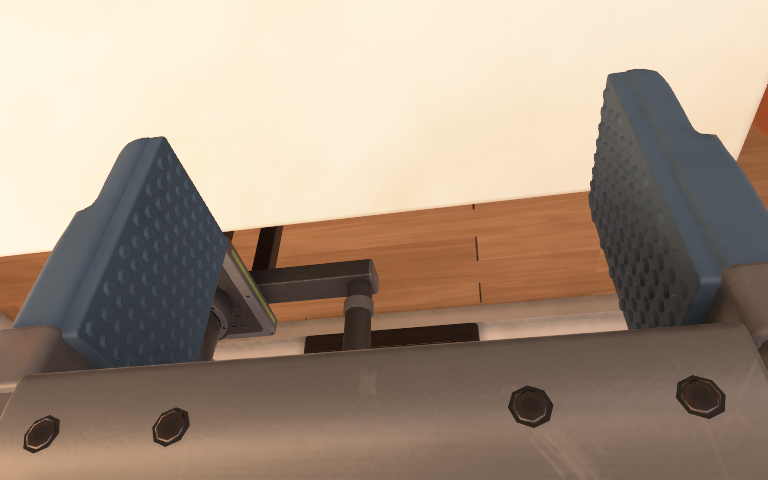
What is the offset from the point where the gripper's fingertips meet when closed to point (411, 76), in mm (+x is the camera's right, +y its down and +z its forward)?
(20, -107, 282)

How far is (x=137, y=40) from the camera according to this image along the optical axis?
394 mm

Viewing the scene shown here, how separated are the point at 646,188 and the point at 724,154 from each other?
0.013 meters

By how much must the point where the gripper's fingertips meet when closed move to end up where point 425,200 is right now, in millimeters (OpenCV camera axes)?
(38, -20, 382)

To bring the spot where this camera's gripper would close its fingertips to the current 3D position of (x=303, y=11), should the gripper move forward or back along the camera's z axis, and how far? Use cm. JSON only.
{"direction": "forward", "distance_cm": 24.5}

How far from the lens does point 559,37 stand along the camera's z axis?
38.7cm

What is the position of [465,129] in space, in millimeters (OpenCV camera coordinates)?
(67, -91, 449)

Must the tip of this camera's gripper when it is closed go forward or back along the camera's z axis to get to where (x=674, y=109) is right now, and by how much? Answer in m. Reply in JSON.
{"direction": "back", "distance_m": 0.032}

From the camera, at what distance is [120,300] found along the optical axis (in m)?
0.101

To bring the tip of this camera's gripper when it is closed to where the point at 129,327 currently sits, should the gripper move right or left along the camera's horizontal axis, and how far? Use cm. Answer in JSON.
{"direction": "left", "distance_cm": 4.9}

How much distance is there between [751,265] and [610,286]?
227.0 centimetres

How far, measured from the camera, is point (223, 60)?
1.328ft

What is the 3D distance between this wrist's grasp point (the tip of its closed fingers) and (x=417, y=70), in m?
0.300

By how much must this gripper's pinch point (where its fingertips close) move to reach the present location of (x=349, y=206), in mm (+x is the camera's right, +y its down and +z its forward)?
(-34, -15, 389)

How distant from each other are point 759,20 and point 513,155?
19.1 cm

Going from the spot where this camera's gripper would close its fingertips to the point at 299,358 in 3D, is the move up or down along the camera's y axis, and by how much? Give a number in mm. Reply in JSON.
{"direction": "down", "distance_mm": 32}

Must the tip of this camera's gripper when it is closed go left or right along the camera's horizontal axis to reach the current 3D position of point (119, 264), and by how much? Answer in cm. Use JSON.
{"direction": "left", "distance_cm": 5.0}

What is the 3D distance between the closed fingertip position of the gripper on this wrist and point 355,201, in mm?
386

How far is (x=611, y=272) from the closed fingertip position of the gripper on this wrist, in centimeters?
5.5

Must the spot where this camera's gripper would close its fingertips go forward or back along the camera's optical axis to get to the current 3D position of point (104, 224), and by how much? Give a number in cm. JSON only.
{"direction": "back", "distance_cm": 2.5}
